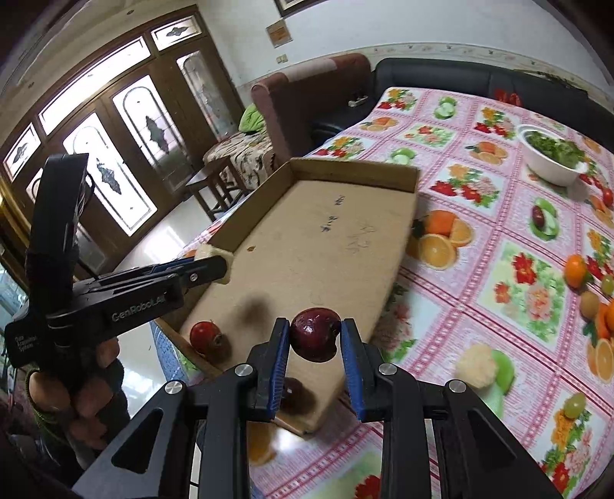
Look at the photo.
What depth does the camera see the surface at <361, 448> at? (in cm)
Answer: Roughly 13.0 cm.
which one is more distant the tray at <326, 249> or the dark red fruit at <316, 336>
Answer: The tray, by depth.
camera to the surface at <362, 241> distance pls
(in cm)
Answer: Estimated at 25.0 cm.
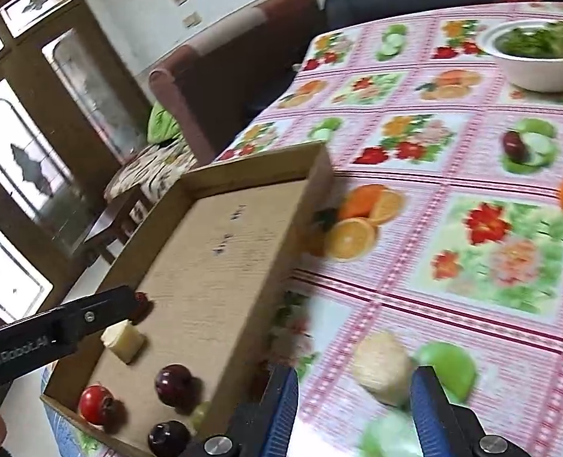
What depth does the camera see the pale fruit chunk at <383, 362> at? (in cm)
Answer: Roughly 16.0 cm.
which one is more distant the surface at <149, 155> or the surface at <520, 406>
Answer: The surface at <149, 155>, by depth.
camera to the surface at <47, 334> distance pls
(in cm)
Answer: Estimated at 12.2 cm.
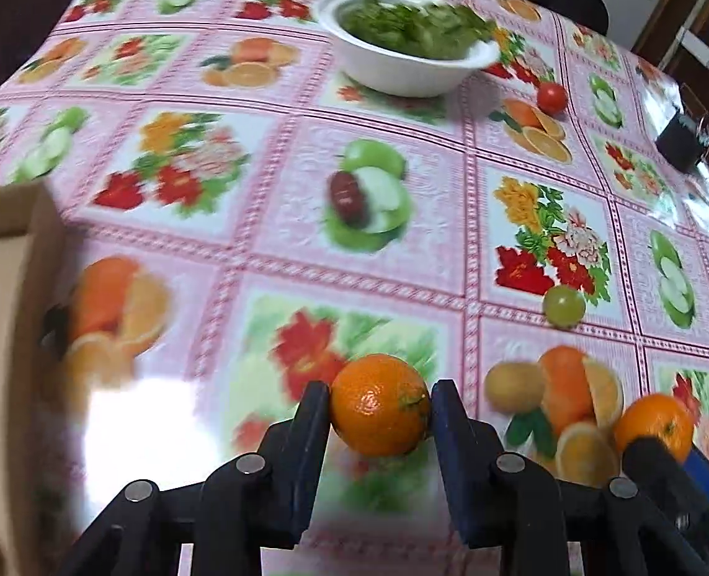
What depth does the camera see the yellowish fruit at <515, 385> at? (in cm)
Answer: Roughly 15.2 cm.
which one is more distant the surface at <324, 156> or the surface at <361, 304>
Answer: The surface at <324, 156>, by depth.
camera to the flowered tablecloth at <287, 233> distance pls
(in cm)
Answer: Estimated at 19.8 cm.
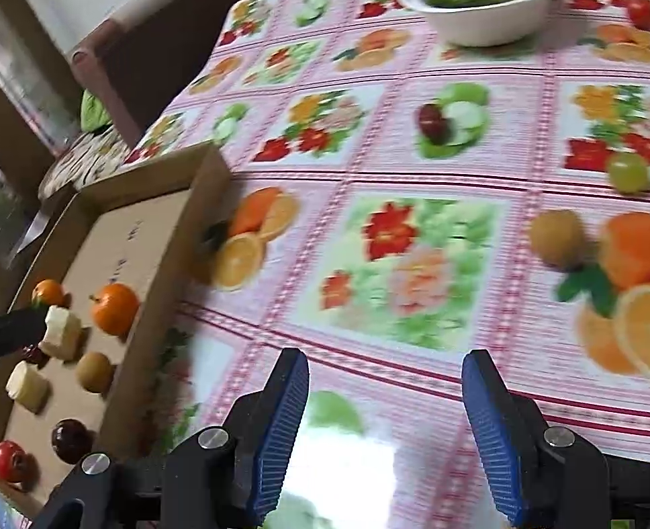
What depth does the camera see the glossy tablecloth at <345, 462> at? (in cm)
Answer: Roughly 16.3 cm.
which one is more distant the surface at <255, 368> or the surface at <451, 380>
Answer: The surface at <255, 368>, by depth.
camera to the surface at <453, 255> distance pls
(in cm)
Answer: Estimated at 20.3 cm.
